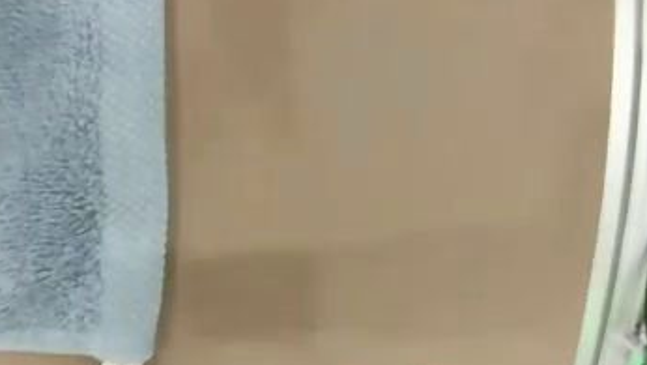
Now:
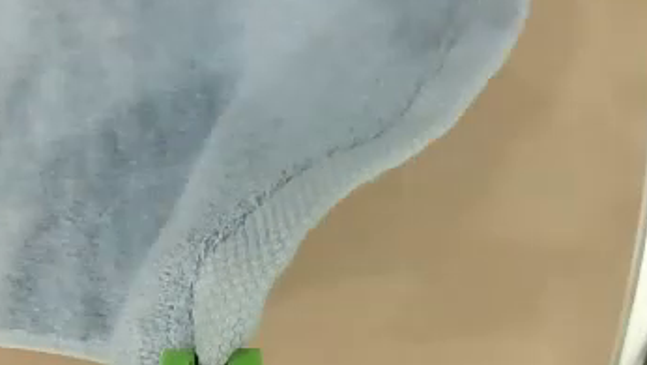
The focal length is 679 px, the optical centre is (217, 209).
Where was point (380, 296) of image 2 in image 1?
[187, 234]
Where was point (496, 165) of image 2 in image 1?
[348, 8]
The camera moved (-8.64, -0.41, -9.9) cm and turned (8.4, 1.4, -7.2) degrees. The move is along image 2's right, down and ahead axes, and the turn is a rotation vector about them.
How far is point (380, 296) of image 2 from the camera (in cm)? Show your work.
In image 1: (187, 234)
Lens distortion: small
Corrected for the turn = (187, 234) rotated by (-8.4, -1.4, 7.2) degrees = (160, 330)
Shift in x = 160 - 380 = -220 px
Pixels from centre = 160 - 217 = -57 px
Depth = (focal length * move right - pixels from centre * move ahead) / shift = (679 * (-8.64) - (-57) * (-9.9)) / (-220) = (-5866.56 - 564.3) / (-220) = -6430.86 / (-220) = 29.2 cm
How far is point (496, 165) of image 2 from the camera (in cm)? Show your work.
In image 1: (348, 8)
Lens distortion: too large to triangulate
Depth by eye ~ 28.0 cm
